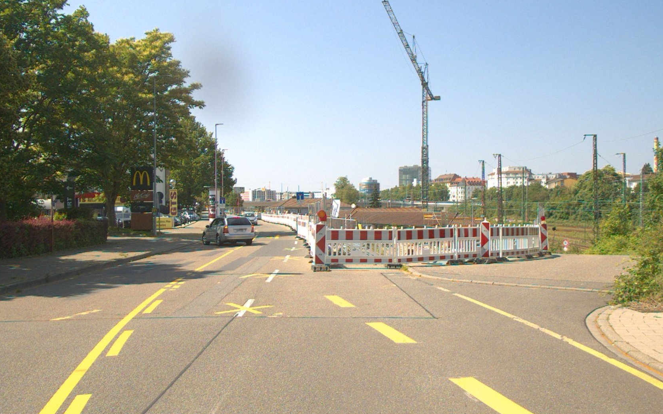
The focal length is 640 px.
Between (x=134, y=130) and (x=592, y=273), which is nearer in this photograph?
(x=592, y=273)

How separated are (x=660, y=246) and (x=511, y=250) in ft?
32.4

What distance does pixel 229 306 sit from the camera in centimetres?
1037

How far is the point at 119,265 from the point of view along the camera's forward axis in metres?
20.5

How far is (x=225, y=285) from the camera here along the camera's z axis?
13560 millimetres

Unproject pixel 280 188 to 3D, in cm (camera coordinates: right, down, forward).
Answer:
(-408, -136, 5117)

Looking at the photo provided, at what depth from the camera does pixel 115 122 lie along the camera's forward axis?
142 ft

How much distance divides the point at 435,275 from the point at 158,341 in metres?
8.87

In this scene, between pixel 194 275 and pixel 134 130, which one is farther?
pixel 134 130

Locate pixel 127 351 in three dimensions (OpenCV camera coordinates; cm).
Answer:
(-225, 152, 705)

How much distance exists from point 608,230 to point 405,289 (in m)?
33.6

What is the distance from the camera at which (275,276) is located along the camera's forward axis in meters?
15.1

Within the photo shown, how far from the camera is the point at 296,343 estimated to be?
729cm

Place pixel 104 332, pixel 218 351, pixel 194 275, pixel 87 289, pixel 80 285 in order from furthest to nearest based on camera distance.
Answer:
pixel 194 275 > pixel 80 285 > pixel 87 289 > pixel 104 332 > pixel 218 351

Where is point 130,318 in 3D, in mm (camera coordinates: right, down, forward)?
(-2946, 1549, 9394)

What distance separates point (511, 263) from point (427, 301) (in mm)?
8334

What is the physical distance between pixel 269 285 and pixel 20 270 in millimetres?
7751

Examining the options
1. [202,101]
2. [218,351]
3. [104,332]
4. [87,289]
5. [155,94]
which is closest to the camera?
[218,351]

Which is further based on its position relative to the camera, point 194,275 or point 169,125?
point 169,125

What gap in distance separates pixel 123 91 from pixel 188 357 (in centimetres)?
3164

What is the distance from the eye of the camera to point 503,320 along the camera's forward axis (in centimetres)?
887

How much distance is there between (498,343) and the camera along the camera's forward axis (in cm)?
725

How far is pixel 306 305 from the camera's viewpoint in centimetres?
1053
